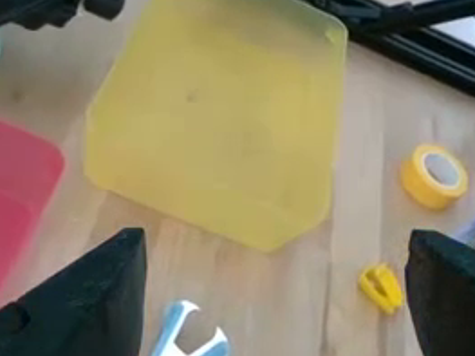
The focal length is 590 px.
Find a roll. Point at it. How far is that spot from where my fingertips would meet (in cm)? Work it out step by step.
Where the fingertips would meet: pixel (271, 247), depth: about 11.0 cm
Roll: pixel (436, 181), depth: about 54.9 cm
Ahead = object depth - fingertip depth = 54.9 - 11.0 = 43.9 cm
Right of the fingertips: about 19.6 cm
Down from the fingertips: about 1.5 cm
Distance = sqrt(ahead^2 + right^2 + down^2) = sqrt(43.9^2 + 19.6^2 + 1.5^2) = 48.1 cm
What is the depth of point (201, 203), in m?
0.43
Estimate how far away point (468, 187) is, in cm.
59.9
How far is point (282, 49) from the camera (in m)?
0.60
